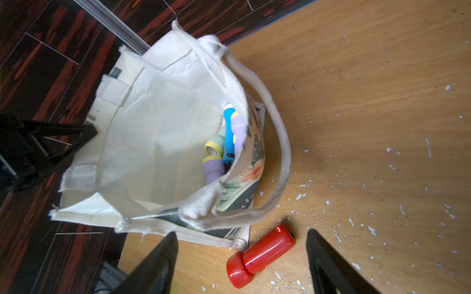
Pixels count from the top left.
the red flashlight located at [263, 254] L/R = right
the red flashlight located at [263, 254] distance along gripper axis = 100 mm
